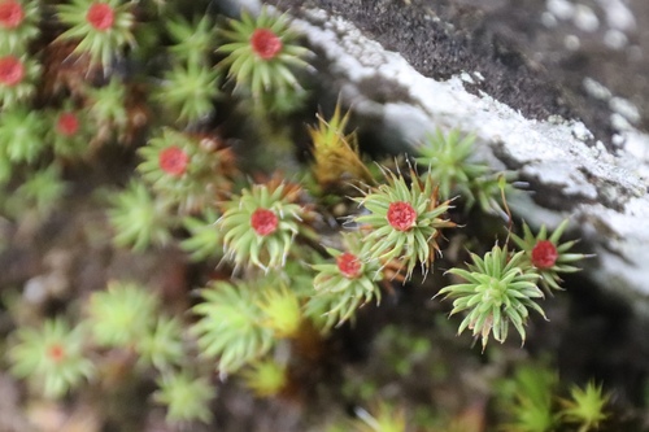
Q: How wide is the star-shaped moss rosette at (x=404, y=221) where the fingers would close on it? [inches]
A: About 0.4 in.
